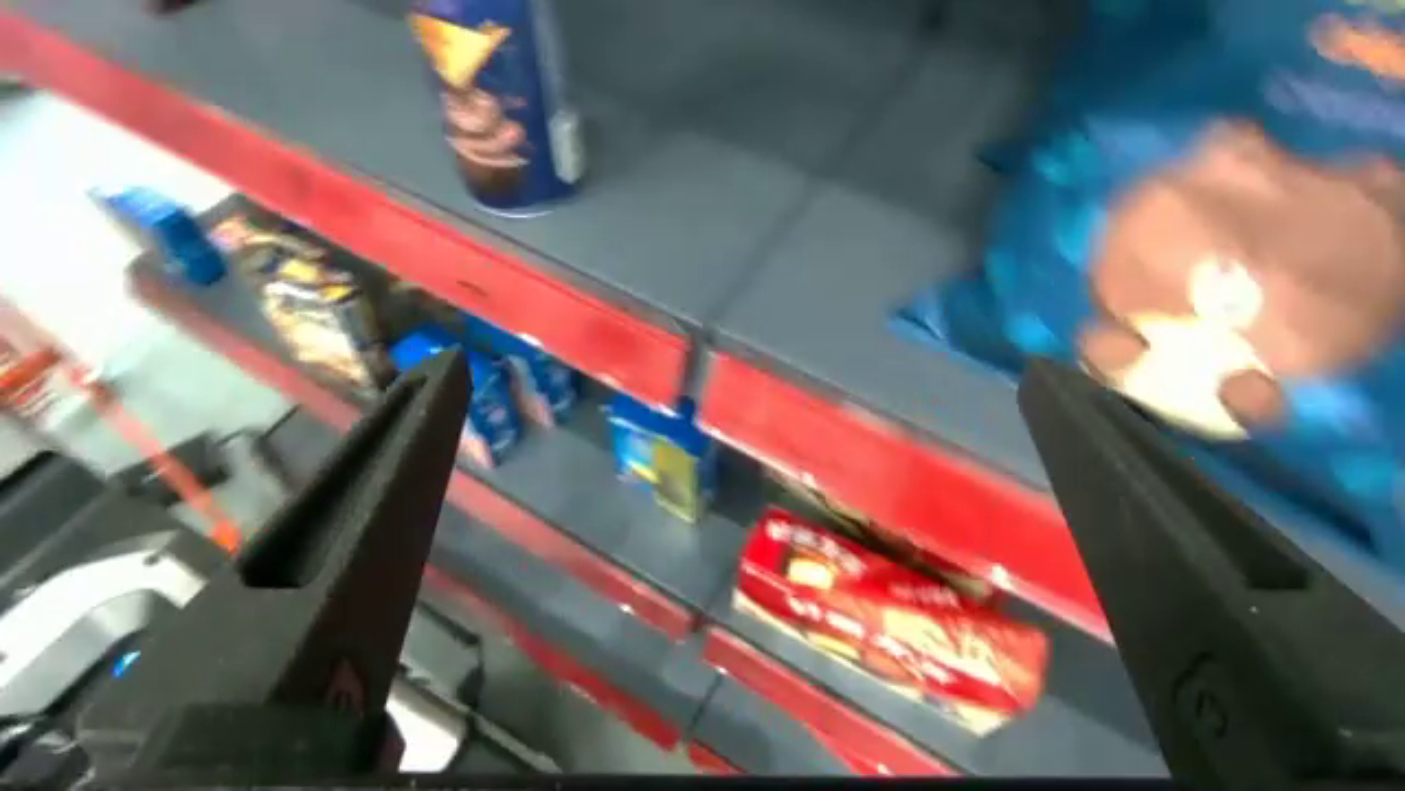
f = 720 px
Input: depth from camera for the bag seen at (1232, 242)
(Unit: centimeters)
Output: 23 centimeters.
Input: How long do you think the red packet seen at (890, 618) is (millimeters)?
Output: 241 millimeters.
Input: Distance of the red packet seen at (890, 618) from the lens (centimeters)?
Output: 56 centimeters.
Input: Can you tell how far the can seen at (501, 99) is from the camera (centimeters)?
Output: 32 centimeters.
